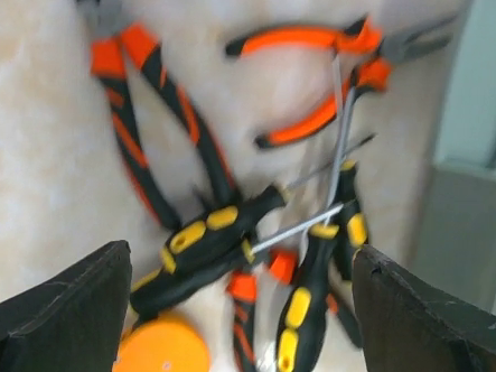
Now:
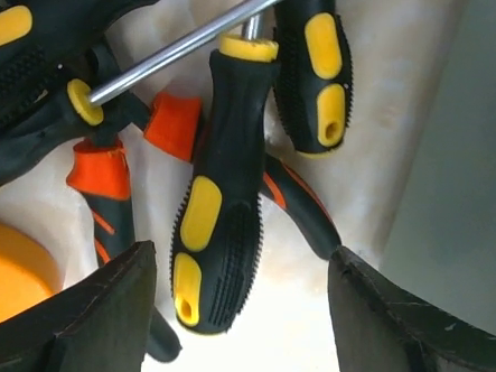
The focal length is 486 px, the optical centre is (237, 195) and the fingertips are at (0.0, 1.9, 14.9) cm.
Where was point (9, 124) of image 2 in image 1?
[216, 258]
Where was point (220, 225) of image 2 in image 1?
[308, 313]
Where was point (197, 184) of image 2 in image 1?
[298, 290]
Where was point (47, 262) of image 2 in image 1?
[203, 339]
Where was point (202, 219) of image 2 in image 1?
[299, 309]
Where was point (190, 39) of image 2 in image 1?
[297, 227]
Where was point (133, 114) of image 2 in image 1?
[263, 261]
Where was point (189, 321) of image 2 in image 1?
[286, 371]
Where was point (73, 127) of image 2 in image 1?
[241, 262]
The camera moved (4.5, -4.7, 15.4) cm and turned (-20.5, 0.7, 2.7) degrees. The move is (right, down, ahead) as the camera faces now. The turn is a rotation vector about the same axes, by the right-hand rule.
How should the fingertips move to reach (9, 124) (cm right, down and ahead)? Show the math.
Match in image 1: (216, 258)
Lens distortion: small
Corrected for the turn = (216, 258) rotated by (20.5, -0.7, -2.7) degrees = (208, 83)
Parallax in x = 208 - 9 = 199 px
Pixels from centre = 208 - 237 = -29 px
Depth = (focal length * move right - pixels from centre * move ahead) / parallax = (486 * 4.5 - (-29) * 15.4) / 199 = (2187 - (-446.6)) / 199 = 2633.6 / 199 = 13.2 cm
Right of the camera = (x - centre x) * depth / focal length = (9 - 237) * 13.2 / 486 = -6.2 cm
Down from the camera = (y - centre y) * depth / focal length = (124 - 195) * 13.2 / 486 = -1.9 cm
From the fingertips = (right, down, depth) - fingertips = (-6.2, -1.9, 13.2) - (0.0, 1.9, 14.9) = (-6.2, -3.8, -1.7) cm
Between the fingers? no
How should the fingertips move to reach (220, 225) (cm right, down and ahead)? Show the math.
Match in image 1: (308, 313)
Lens distortion: small
Corrected for the turn = (308, 313) rotated by (20.5, -0.7, -2.7) degrees = (302, 133)
Parallax in y = 133 - 225 = -92 px
Pixels from centre = 133 - 195 = -62 px
Depth = (focal length * move down - pixels from centre * move ahead) / parallax = (486 * (-4.7) - (-62) * 15.4) / (-92) = (-2284.2 - (-954.8)) / (-92) = -1329.4 / (-92) = 14.5 cm
Right of the camera = (x - centre x) * depth / focal length = (220 - 237) * 14.5 / 486 = -0.5 cm
Down from the camera = (y - centre y) * depth / focal length = (225 - 195) * 14.5 / 486 = 0.9 cm
From the fingertips = (right, down, depth) - fingertips = (-0.5, 0.9, 14.5) - (0.0, 1.9, 14.9) = (-0.5, -1.0, -0.4) cm
Between the fingers? maybe
